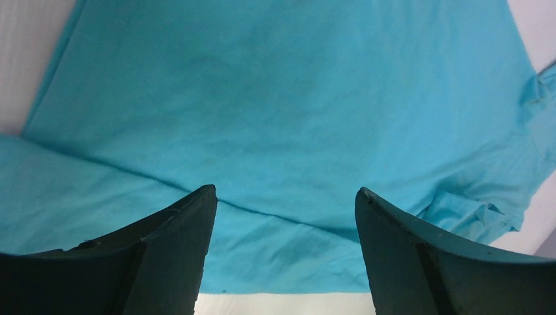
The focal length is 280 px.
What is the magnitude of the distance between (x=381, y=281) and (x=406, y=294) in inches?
0.90

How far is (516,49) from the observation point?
0.28m

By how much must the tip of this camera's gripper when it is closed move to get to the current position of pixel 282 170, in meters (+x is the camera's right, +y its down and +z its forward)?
(0.000, -0.009, 0.072)

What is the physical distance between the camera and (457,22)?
0.23 metres

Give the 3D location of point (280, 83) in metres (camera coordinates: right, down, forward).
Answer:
(-0.001, -0.049, 0.189)

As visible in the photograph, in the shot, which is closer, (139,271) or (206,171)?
(139,271)

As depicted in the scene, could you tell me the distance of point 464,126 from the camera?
0.30 metres

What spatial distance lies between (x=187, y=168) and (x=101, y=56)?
8.0 cm

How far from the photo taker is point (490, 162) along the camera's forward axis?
35.5cm

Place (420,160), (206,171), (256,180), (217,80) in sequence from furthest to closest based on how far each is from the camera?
(420,160) > (256,180) > (206,171) > (217,80)

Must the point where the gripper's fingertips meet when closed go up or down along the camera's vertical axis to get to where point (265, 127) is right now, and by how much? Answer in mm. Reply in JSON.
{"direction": "up", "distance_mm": 40}

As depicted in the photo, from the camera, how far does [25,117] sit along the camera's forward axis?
13.9cm

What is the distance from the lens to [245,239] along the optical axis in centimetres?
23.7

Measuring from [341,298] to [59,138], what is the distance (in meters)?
0.33

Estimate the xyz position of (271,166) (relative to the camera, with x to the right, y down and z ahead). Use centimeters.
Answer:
(-0.9, 0.7, 21.5)

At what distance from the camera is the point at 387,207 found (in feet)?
0.37

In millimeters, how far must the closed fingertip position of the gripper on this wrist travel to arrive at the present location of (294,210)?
102

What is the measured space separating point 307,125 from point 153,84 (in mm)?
108

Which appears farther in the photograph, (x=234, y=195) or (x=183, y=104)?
(x=234, y=195)

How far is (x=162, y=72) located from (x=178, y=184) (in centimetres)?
7.3

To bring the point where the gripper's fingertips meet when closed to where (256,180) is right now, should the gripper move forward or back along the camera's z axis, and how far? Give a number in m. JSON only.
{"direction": "forward", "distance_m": 0.066}

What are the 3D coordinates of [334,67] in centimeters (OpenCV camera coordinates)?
(3.6, -6.3, 20.0)

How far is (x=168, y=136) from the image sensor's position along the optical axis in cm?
17.3

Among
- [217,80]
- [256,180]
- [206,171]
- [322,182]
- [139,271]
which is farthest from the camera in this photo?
[322,182]

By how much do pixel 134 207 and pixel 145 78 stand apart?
0.08 m

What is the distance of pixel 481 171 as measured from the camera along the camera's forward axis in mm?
356

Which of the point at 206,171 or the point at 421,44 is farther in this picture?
the point at 421,44
